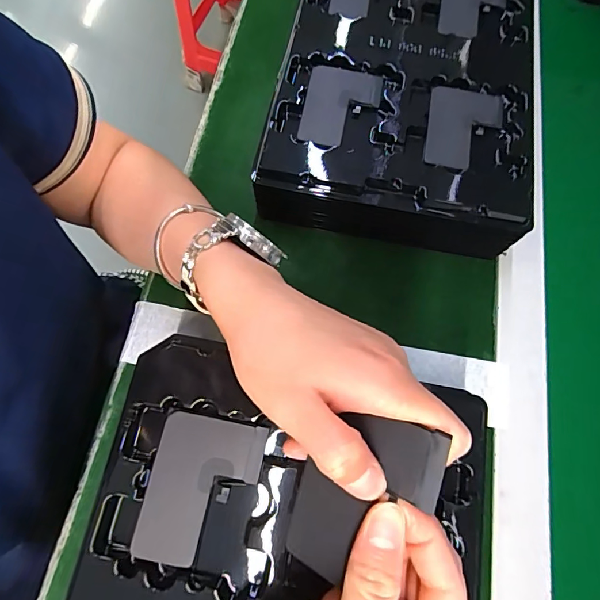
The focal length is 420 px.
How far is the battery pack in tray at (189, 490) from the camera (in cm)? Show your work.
Opposite edges: (220, 419), (178, 568)
Real span ≈ 8.7 cm
Span in pixels = √((220 − 178)² + (568 − 419)²) = 155 px
Distance = focal length × real span ÷ span in pixels = 420 × 8.7 ÷ 155 = 23.6 cm
